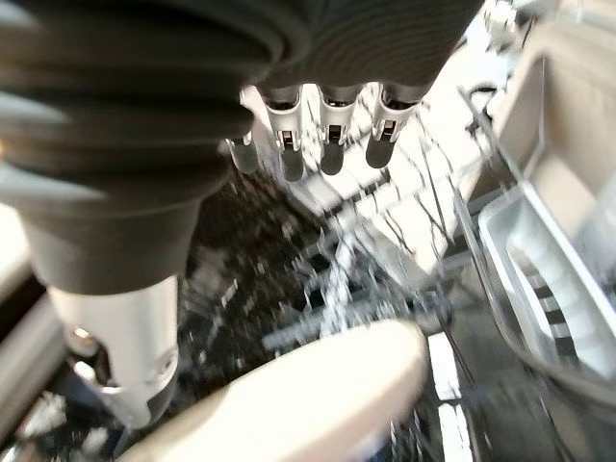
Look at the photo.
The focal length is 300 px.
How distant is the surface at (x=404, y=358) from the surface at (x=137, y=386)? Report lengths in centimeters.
12.6 cm.

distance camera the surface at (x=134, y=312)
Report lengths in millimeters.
81 mm.

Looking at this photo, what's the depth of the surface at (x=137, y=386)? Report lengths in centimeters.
10.6 cm.

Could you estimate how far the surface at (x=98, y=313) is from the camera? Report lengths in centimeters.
7.6 cm.

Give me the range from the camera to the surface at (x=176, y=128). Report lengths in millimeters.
52 mm.

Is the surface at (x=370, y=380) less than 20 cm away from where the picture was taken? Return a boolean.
True

